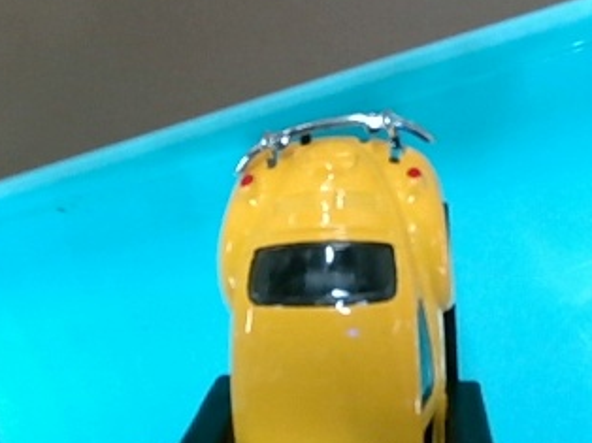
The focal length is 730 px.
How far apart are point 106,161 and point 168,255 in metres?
0.066

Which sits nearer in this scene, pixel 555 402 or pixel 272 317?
pixel 272 317

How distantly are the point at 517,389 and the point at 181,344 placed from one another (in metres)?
0.131

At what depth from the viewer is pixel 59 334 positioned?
31.6cm

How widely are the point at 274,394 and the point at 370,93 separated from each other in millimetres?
117

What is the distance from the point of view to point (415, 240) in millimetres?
136

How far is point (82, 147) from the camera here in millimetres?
296

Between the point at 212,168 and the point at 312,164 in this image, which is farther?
the point at 212,168

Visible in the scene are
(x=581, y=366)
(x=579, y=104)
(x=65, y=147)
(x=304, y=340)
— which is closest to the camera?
(x=304, y=340)

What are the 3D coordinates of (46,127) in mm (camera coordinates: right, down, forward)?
(-96, -37, 298)

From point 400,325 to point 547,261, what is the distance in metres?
0.145

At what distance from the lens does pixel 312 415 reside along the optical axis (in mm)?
134

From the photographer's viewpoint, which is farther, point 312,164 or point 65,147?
point 65,147

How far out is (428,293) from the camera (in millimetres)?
136

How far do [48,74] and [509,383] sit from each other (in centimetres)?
21.2

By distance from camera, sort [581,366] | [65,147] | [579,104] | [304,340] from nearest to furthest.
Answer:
[304,340], [579,104], [581,366], [65,147]

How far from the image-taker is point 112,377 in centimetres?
31.4

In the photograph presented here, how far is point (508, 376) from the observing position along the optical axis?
268 millimetres

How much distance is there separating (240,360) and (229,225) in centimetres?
2.5

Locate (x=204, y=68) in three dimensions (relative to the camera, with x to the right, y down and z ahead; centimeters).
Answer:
(-3.3, -5.7, 27.5)

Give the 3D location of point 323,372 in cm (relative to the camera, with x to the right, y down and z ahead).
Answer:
(0.5, 2.6, 13.2)

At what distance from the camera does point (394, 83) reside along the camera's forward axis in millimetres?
220

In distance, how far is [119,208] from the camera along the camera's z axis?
297 mm
